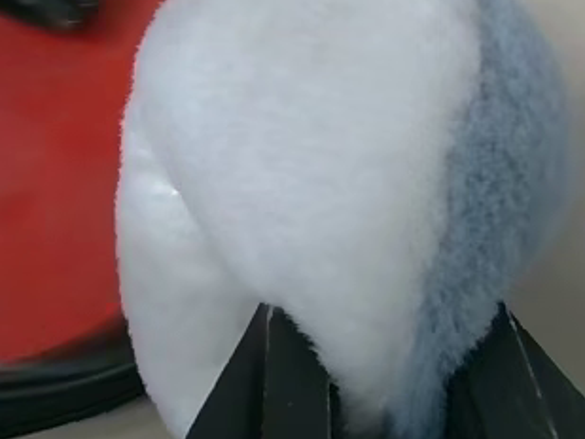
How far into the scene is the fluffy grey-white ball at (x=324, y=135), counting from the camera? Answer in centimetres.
7.0 cm
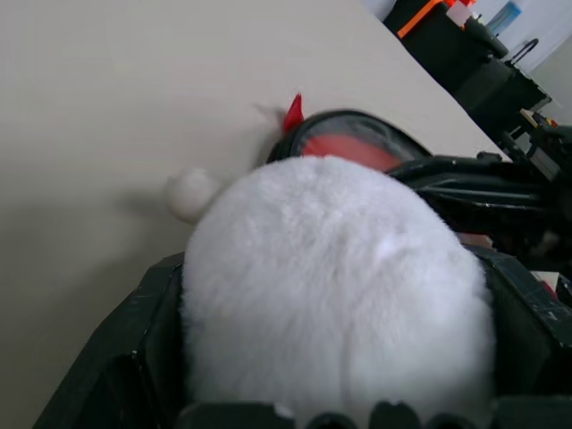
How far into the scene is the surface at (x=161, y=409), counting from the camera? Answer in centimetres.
6.4 cm
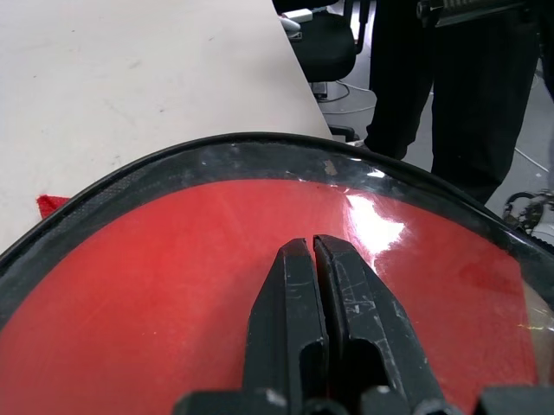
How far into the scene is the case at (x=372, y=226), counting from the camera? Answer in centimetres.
12.6 cm
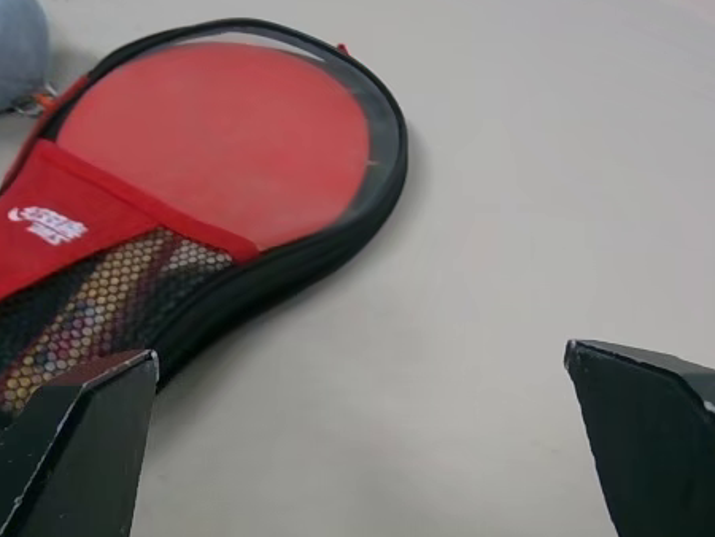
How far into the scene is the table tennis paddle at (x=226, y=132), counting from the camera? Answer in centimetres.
30.1 cm
